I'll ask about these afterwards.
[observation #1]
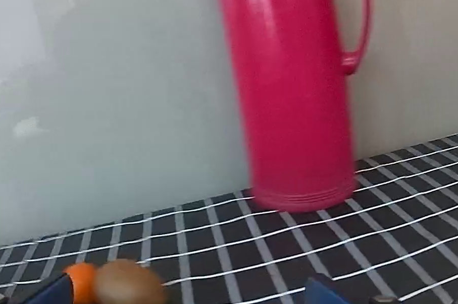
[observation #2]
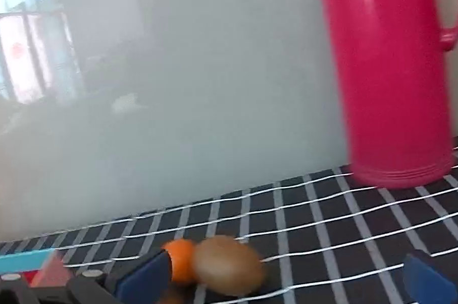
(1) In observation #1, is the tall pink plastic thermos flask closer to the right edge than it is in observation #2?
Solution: No
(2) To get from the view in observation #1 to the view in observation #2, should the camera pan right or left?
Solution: Left
